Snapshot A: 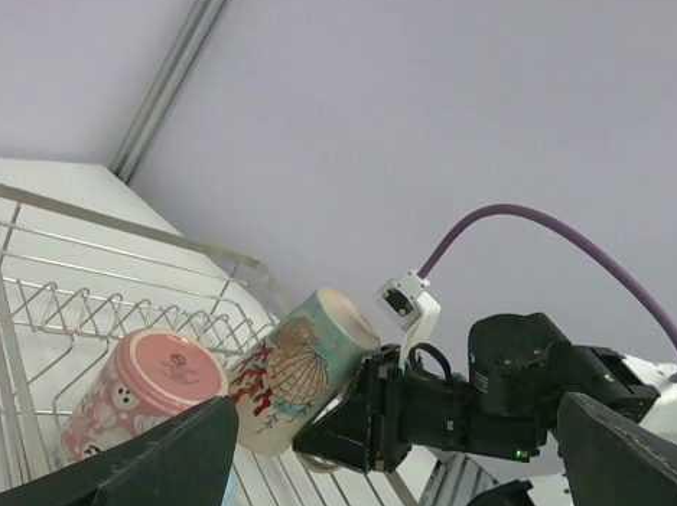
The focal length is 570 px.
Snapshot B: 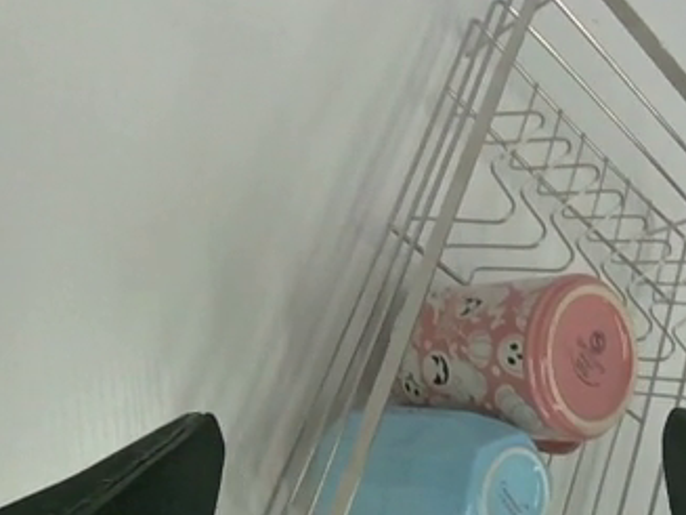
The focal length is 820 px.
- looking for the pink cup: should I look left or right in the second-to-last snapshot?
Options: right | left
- left
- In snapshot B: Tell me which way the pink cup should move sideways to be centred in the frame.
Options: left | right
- left
